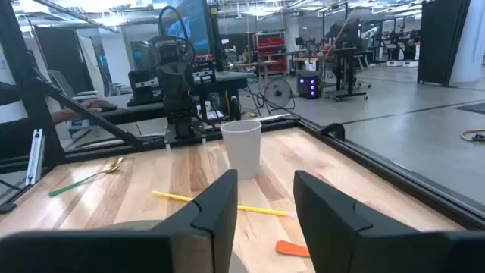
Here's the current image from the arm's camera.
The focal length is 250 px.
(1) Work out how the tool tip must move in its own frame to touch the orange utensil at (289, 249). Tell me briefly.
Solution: Go 4.9 centimetres right, 19.1 centimetres down and 15.1 centimetres forward.
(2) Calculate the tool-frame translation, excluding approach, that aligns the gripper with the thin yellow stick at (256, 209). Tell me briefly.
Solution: Shift 1.1 centimetres right and 19.5 centimetres down.
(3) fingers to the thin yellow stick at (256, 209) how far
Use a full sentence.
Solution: The thin yellow stick at (256, 209) is located 30.9 centimetres from the end effector's fingertips.
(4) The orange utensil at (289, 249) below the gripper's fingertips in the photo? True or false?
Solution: True.
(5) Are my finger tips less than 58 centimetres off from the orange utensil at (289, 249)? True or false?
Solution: true
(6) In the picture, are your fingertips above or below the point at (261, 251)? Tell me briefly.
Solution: The fingertips appear above the point at (261, 251) in the picture.
